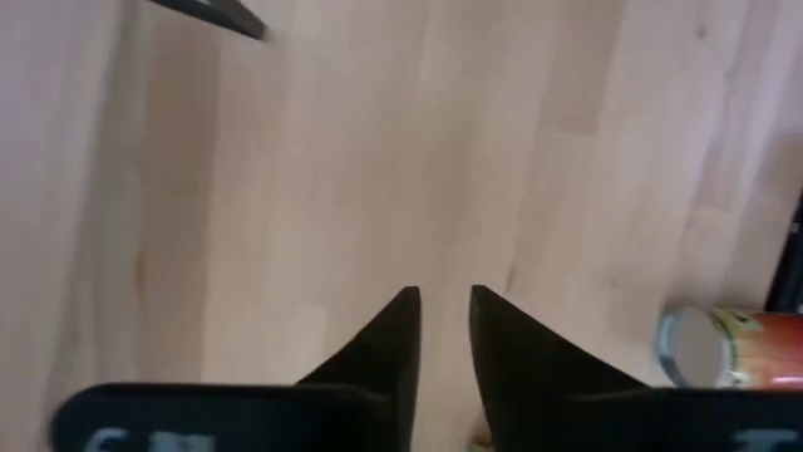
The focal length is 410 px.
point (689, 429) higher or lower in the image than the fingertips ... lower
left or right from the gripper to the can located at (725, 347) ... right
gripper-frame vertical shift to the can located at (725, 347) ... down: 0.122 meters
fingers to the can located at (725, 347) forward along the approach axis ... 0.147 meters
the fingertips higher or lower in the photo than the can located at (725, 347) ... higher
